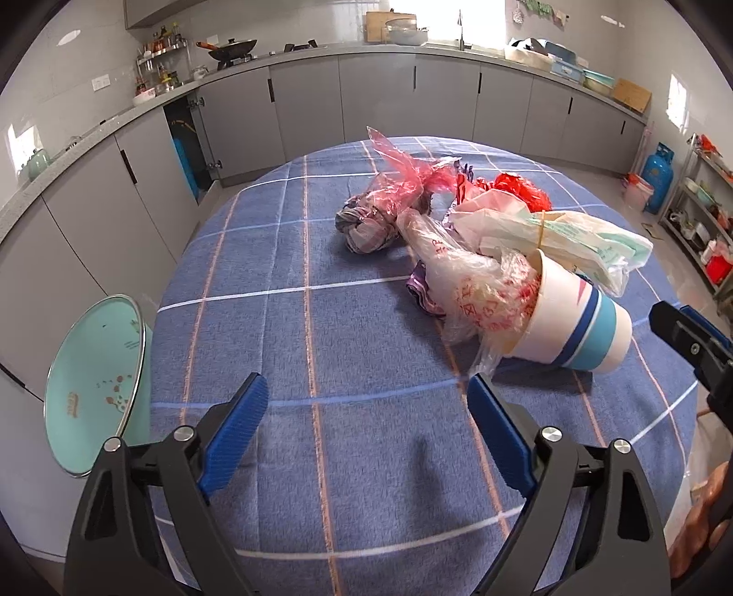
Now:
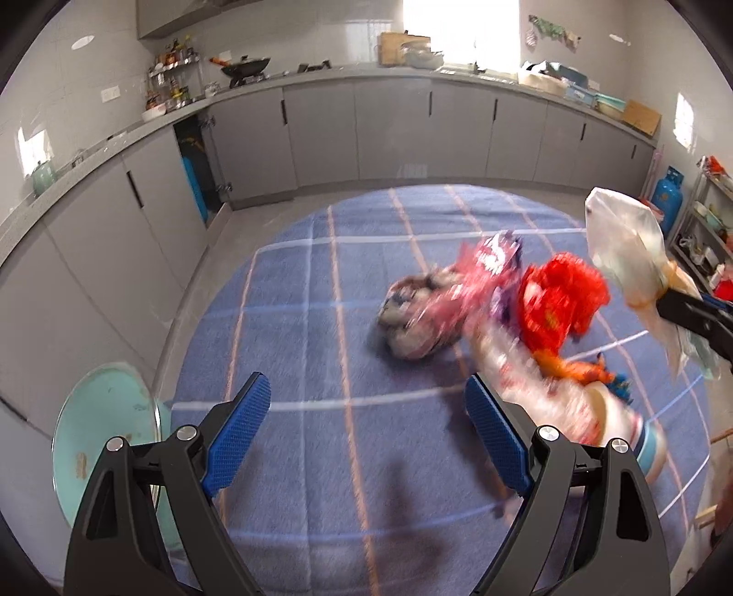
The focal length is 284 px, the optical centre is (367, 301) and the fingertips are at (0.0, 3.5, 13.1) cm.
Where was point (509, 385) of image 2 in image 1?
[442, 251]
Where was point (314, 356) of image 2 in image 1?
[281, 258]
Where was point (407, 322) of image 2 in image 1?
[358, 219]
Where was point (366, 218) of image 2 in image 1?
[336, 161]
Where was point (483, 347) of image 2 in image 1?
[414, 228]
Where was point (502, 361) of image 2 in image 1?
[433, 237]
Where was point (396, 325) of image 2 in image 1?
[349, 222]
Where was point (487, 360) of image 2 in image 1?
[422, 235]
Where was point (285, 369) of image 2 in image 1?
[255, 268]
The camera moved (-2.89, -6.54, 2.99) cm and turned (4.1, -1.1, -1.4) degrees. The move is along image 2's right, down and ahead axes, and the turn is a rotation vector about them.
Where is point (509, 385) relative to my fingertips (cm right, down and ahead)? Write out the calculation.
Same point in image 1: (442, 251)
Lens distortion: too large to triangulate
Depth ≈ 14.1 cm
Right of the camera ≈ 8.0 cm
Down from the camera ≈ 4.7 cm
From the fingertips = (right, down, depth) − fingertips = (8.0, 4.7, 14.1) − (0.0, 3.5, 13.1) = (8.0, 1.2, 1.0) cm
Would the fingertips close on that exact spot? no
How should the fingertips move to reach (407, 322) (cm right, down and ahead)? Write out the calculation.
Same point in image 1: (358, 219)
Lens distortion: small
Without the rotation = (358, 219) rotated by (-4.1, 1.1, 1.4) degrees = (365, 241)
Disparity in y = 241 − 322 = -81 px
Pixels from centre = 241 − 301 = -60 px
Depth = (focal length × move down − pixels from centre × move ahead) / disparity = (284 × (-6.54) − (-60) × 2.99) / (-81) = (-1857.36 − (-179.4)) / (-81) = -1677.96 / (-81) = 20.7 cm
Right of the camera = (x − centre x) × depth / focal length = (407 − 367) × 20.7 / 284 = 2.9 cm
Down from the camera = (y − centre y) × depth / focal length = (322 − 301) × 20.7 / 284 = 1.5 cm
From the fingertips = (right, down, depth) − fingertips = (2.9, 1.5, 20.7) − (0.0, 3.5, 13.1) = (2.9, -2.0, 7.6) cm
Would the fingertips close on that exact spot? no
